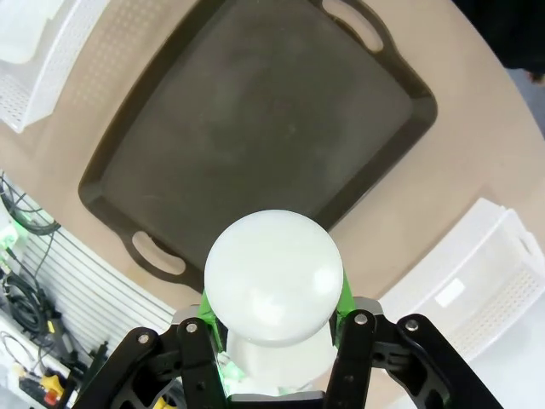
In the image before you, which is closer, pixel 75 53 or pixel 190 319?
pixel 190 319

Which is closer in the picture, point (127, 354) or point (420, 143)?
point (127, 354)

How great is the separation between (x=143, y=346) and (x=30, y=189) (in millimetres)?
455

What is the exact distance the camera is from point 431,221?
39.4 centimetres

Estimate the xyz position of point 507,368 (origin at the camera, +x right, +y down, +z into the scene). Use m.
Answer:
(0.742, 0.500, 0.682)

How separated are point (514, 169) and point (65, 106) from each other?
25.27 inches

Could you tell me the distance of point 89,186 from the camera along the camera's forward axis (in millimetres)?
358

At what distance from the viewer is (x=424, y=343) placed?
8.5 cm

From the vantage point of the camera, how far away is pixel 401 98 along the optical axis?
32.8 cm

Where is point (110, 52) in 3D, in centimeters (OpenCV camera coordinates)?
(-20.0, -19.4, 30.7)

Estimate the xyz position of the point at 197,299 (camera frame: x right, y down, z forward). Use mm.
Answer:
(-116, 136, 452)

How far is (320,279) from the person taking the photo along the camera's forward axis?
0.347ft

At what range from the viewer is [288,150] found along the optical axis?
35.5cm

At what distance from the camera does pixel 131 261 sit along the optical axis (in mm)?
427

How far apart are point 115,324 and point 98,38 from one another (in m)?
0.65

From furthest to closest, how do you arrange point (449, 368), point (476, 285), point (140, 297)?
point (140, 297) > point (476, 285) > point (449, 368)

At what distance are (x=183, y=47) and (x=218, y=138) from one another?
0.12 m

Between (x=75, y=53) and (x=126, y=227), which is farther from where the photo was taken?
(x=126, y=227)

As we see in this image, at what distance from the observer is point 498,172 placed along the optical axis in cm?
36.2

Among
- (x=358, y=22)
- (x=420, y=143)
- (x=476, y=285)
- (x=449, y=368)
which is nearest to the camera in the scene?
(x=449, y=368)

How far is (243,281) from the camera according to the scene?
0.348 feet

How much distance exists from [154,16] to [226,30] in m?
0.09

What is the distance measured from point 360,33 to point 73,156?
397mm
